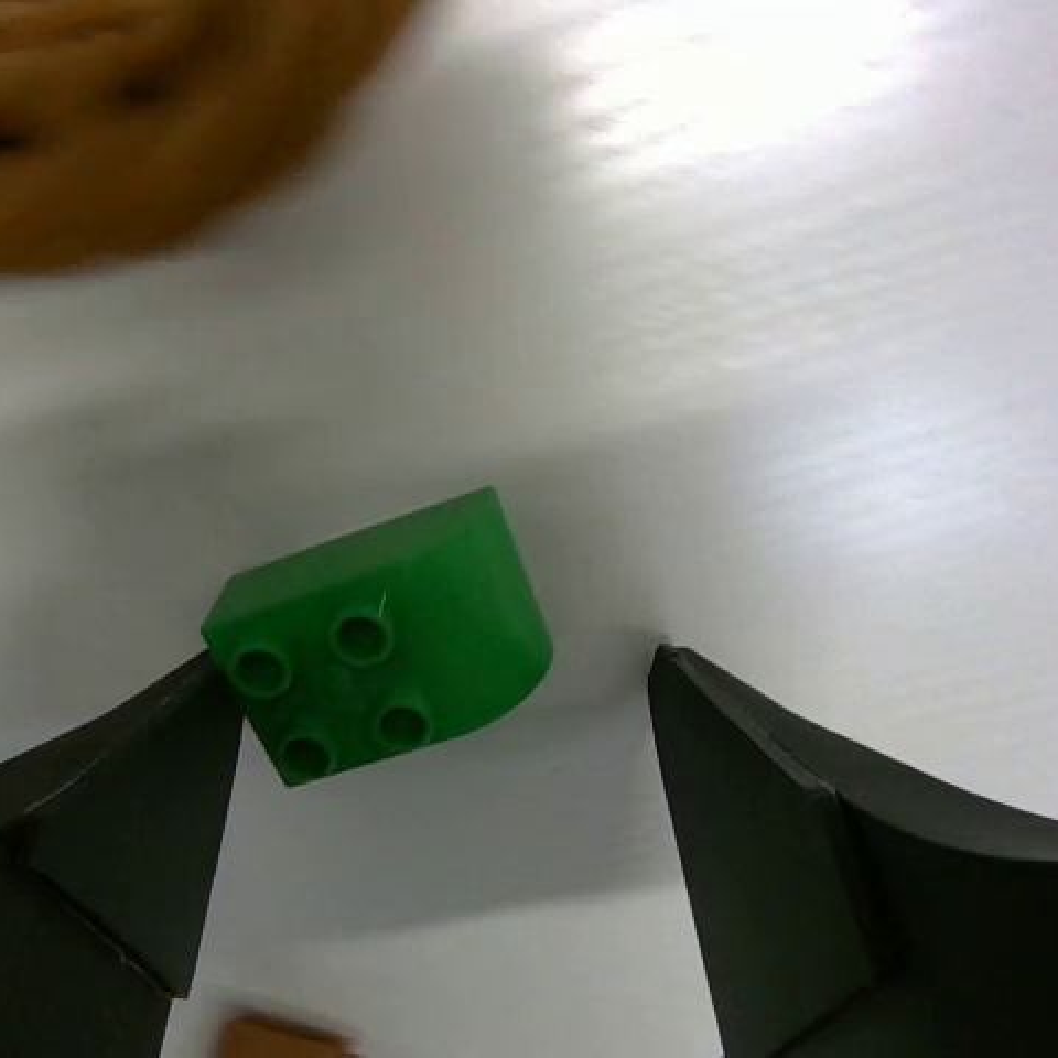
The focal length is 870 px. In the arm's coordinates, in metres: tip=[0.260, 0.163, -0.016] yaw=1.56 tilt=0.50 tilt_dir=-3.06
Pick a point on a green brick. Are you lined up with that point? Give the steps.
Green brick: pixel (366, 649)
Spot straight below the gripper: (447, 665)
Offset right in the picture ≈ -0.009 m
Offset up in the picture ≈ 0.016 m
Picture right, in the arm's axes = (cos(yaw), sin(yaw)) = (cos(1.56), sin(1.56)) = (0.011, 1.000)
Picture up, in the arm's axes = (-sin(yaw), cos(yaw)) = (-1.000, 0.011)
Move = offset right · picture right + offset up · picture up = -0.009 · (0.011, 1.000) + 0.016 · (-1.000, 0.011) = (-0.016, -0.009) m
Goal = tip + move = (0.260, 0.163) + (-0.016, -0.009) = (0.244, 0.154) m
Length of the move = √((-0.016)² + (-0.009)²) = 0.018 m
Lined up (within 0.02 m)? 0.018 < 0.02, so yes
